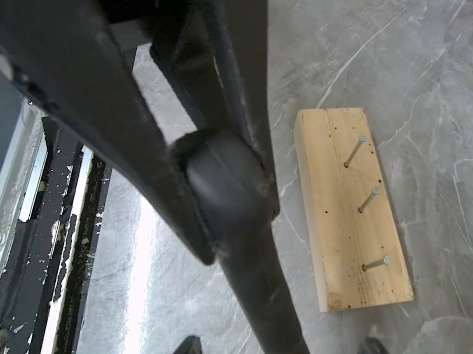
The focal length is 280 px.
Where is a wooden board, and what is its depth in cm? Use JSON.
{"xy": [352, 221], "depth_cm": 27.1}
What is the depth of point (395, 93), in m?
0.392
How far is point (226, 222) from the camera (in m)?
0.074
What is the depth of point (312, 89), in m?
0.382
